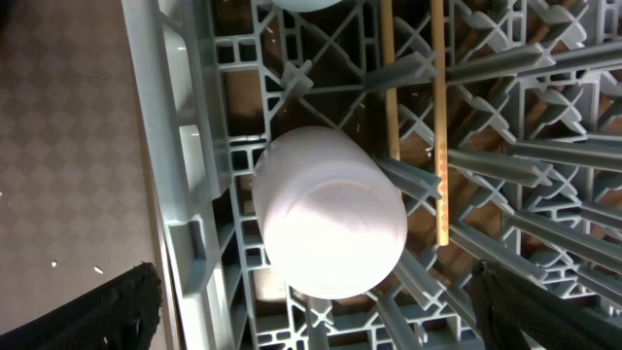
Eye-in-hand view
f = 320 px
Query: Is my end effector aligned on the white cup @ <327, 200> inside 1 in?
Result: yes
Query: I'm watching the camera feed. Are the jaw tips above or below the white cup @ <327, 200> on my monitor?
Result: below
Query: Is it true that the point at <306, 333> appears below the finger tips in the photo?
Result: yes
